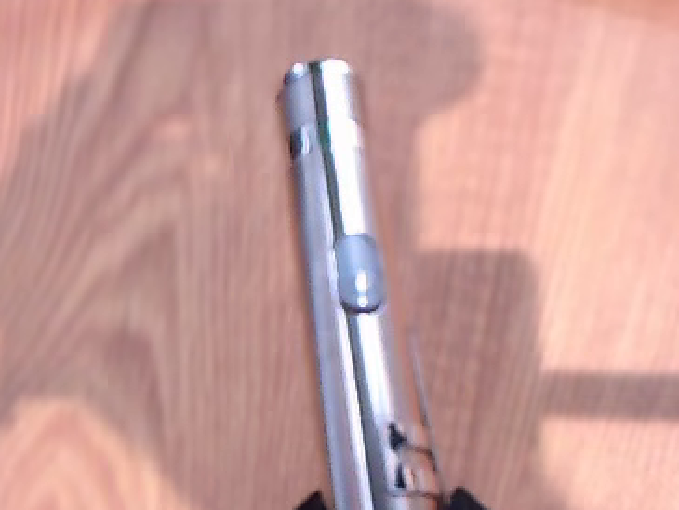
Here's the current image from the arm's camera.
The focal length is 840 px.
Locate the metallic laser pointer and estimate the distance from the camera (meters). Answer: (356, 369), 0.121 m
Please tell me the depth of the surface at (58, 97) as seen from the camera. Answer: 0.241 m
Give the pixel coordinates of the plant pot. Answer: I don't see the plant pot anywhere in the frame.
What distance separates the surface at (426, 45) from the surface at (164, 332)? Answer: 0.103 m
